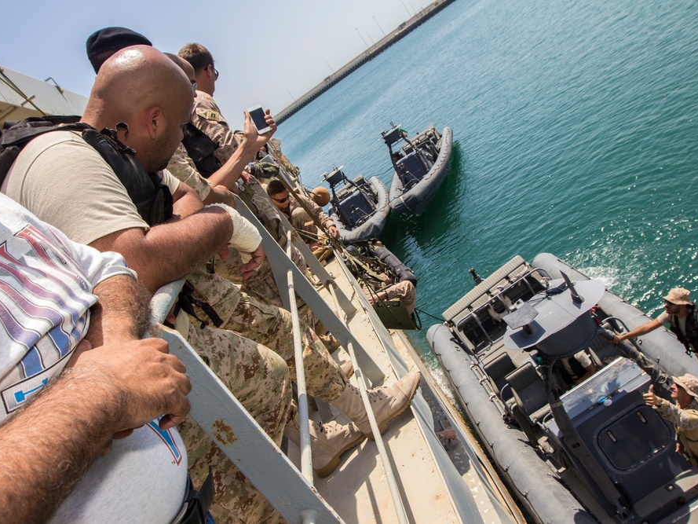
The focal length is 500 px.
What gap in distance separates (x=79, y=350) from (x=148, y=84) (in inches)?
57.0

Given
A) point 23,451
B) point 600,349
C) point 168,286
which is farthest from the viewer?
point 600,349

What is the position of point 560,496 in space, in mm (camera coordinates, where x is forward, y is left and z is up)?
(6253, -2674, -2961)

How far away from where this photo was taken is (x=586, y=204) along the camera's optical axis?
15366mm

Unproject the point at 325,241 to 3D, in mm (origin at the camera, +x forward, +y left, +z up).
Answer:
(8554, 403, 350)

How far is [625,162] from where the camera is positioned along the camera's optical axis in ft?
52.1

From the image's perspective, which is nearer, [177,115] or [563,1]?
[177,115]

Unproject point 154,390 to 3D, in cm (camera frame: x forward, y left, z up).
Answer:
(122, 47, -31)

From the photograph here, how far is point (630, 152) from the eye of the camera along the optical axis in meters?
16.1

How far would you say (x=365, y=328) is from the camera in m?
5.14

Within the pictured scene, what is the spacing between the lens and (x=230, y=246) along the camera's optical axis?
258 centimetres

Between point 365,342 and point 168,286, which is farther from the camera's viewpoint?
point 365,342

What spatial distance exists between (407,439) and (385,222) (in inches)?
765

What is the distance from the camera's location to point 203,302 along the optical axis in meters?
2.44

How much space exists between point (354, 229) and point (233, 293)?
20.0 m

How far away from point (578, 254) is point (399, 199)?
9.86 m

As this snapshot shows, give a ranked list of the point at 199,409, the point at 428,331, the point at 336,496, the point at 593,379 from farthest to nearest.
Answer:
the point at 428,331
the point at 593,379
the point at 336,496
the point at 199,409

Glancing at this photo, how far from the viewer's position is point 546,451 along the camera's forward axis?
7.14 metres

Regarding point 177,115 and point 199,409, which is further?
point 177,115

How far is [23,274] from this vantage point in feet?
3.96

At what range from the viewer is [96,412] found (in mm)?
1049

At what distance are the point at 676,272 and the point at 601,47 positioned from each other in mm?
20879

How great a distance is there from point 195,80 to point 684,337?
20.7ft
